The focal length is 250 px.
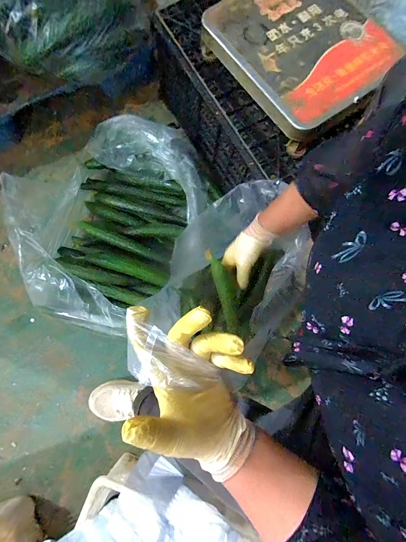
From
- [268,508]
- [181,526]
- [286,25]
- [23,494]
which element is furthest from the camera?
[23,494]

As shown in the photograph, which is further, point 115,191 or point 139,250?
point 115,191

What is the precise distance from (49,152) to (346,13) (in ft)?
2.75

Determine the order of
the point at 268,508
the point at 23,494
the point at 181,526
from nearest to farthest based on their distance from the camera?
the point at 268,508 < the point at 181,526 < the point at 23,494

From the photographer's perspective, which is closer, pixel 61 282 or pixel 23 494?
pixel 61 282

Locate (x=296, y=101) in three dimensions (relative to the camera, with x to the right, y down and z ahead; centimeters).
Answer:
(17.6, -32.1, 49.3)

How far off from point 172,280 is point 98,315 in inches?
7.24

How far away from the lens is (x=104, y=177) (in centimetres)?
73.9

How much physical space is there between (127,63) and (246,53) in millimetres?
355

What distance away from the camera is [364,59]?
1.731ft

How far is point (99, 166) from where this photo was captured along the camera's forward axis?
2.331 feet

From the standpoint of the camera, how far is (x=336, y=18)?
1.795 feet

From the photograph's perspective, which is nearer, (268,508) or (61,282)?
(268,508)

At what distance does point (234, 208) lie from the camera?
577 mm

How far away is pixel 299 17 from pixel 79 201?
26.17 inches

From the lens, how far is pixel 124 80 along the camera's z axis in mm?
708

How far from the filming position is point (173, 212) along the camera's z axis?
762mm

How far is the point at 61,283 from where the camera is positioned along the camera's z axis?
0.53 m

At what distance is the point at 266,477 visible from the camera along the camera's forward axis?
0.807 feet

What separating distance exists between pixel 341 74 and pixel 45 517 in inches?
46.53

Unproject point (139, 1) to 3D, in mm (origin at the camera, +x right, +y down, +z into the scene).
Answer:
(-150, -627, 601)

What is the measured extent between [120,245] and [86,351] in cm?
32.0

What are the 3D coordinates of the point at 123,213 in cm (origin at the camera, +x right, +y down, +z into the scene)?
(-22.7, -16.3, 71.6)
